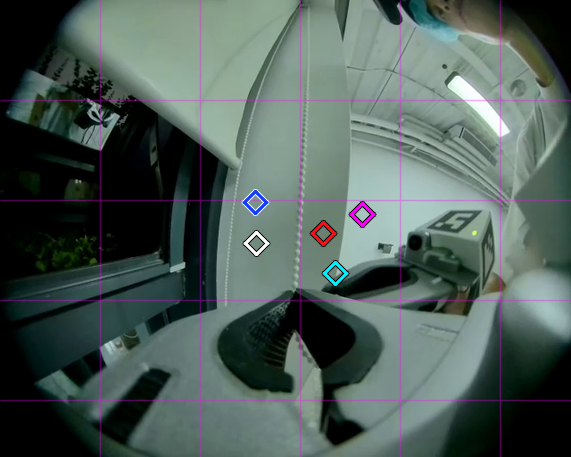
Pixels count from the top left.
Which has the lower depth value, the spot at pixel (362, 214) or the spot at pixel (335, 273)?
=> The spot at pixel (335, 273)
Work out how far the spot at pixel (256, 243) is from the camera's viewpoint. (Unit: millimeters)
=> 237 millimetres
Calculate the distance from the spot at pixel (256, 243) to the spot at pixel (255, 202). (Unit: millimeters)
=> 73 millimetres
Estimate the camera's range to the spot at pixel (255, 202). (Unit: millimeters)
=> 237 millimetres
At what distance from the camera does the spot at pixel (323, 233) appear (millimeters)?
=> 222 millimetres
